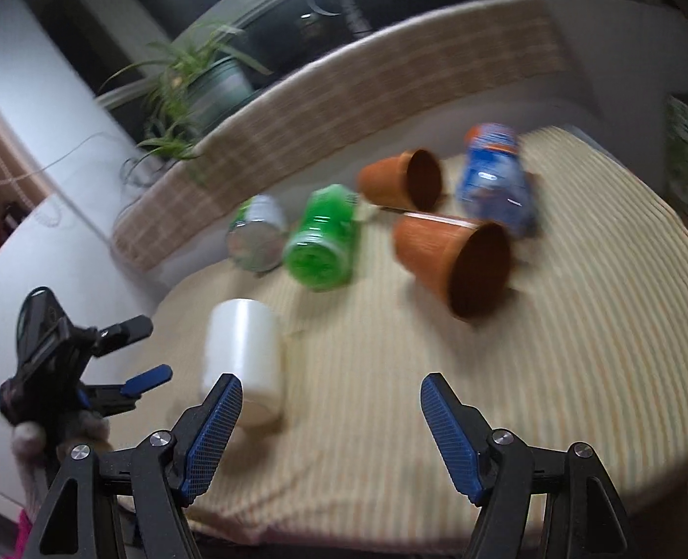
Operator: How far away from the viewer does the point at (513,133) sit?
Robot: 253 millimeters
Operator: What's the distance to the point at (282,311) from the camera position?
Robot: 336 millimeters
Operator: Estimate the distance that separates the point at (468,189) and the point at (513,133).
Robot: 114 millimeters
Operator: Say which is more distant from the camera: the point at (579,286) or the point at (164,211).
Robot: the point at (164,211)
